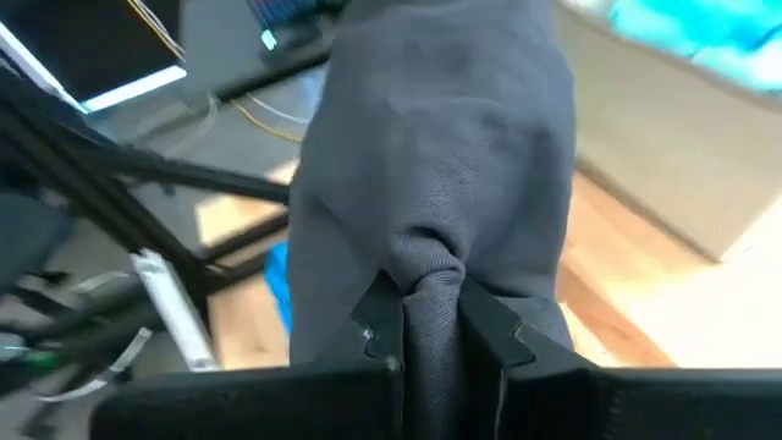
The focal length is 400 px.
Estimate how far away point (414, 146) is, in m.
0.106
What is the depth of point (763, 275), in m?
0.388
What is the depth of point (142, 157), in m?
0.381
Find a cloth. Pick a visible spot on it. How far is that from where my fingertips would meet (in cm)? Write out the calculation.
Where the fingertips would meet: pixel (435, 289), depth ≈ 10.9 cm
Cloth: pixel (430, 193), depth ≈ 9.7 cm
Forward = object depth - fingertip depth = 9.7 - 10.9 = -1.2 cm
Right of the fingertips ≈ -0.2 cm
Down from the fingertips ≈ -2.5 cm
Straight-line distance = √(forward² + right² + down²) = √((-1.2)² + (-0.2)² + (-2.5)²) = 2.8 cm
